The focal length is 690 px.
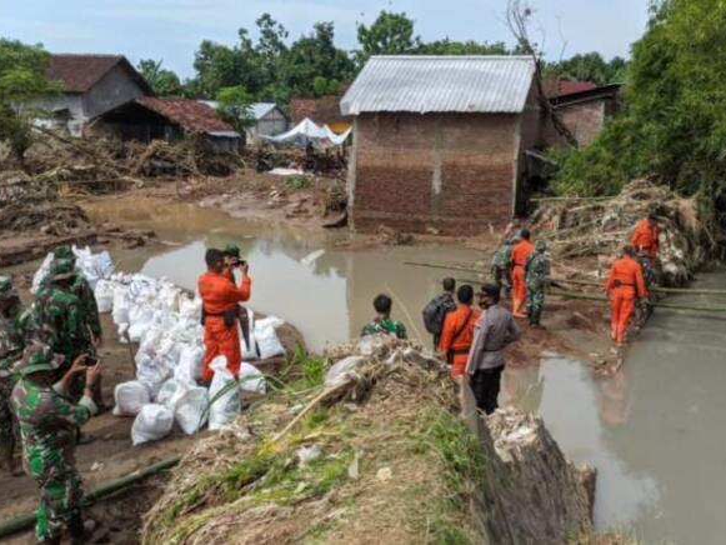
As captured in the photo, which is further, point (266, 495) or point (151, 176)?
point (151, 176)

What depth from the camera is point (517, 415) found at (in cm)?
488

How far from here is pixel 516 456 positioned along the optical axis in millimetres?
4166

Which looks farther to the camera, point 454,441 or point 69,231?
point 69,231

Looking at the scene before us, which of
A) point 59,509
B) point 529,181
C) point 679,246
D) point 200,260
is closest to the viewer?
point 59,509

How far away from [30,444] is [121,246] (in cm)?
1229

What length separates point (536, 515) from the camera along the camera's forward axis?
399 centimetres

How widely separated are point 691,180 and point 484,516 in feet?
43.1

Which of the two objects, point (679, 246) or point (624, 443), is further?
point (679, 246)

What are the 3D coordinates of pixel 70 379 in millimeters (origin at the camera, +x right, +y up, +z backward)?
(-1859, -680, -4452)

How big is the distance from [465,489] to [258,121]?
1454 inches

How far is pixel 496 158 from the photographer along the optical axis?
1643 cm

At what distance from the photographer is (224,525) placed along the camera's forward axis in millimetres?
2756

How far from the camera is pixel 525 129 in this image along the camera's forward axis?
1706 centimetres

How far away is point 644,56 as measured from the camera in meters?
15.1

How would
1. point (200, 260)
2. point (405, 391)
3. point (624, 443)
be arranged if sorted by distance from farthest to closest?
point (200, 260), point (624, 443), point (405, 391)

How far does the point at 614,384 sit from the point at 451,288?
7.97ft

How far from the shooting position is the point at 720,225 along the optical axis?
14.6 meters

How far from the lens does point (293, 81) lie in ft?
171

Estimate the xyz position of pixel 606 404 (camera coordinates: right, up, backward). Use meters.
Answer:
(2.62, -1.42, -7.28)

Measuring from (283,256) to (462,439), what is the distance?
496 inches

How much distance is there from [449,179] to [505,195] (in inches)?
56.9

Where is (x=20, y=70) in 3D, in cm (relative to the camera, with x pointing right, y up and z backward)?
(-1131, 668, -2320)
